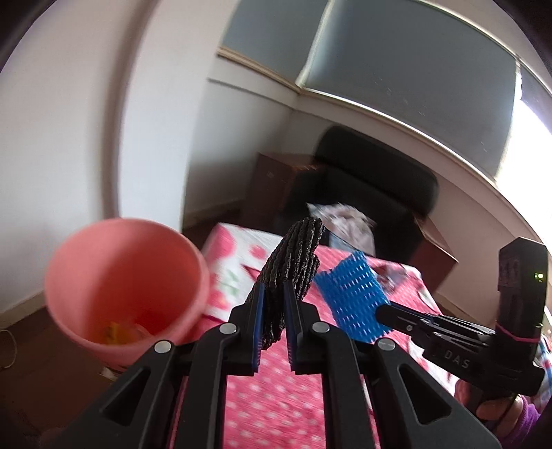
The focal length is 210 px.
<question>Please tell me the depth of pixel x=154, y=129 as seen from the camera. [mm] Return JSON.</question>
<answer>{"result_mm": 526}</answer>
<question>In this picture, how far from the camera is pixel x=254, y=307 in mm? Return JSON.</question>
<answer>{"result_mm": 93}</answer>
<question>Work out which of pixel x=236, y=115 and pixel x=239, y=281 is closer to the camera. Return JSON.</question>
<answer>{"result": "pixel x=239, y=281"}</answer>
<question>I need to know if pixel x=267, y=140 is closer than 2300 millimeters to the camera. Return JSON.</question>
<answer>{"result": true}</answer>
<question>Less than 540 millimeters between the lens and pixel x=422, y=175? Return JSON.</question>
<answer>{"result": false}</answer>
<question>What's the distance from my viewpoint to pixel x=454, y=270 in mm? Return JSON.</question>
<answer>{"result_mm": 1184}</answer>
